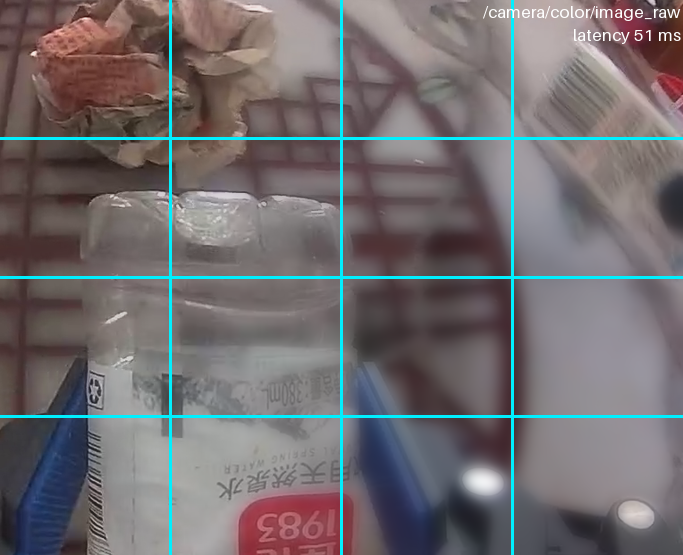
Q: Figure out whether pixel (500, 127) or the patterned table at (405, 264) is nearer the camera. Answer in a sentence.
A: The patterned table at (405, 264) is closer to the camera.
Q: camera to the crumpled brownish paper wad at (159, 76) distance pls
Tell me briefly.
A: 0.160 m or so.
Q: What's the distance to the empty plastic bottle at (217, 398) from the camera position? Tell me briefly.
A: Depth: 0.096 m.
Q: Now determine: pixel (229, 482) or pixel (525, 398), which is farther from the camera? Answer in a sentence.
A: Pixel (525, 398) is further away.
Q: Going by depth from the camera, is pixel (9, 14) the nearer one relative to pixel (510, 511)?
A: no
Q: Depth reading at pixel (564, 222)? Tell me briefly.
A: 0.268 m.
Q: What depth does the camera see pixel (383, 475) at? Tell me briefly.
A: Depth: 0.096 m.
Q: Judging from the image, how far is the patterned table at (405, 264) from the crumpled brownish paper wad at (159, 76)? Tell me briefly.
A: Close to 0.119 m.
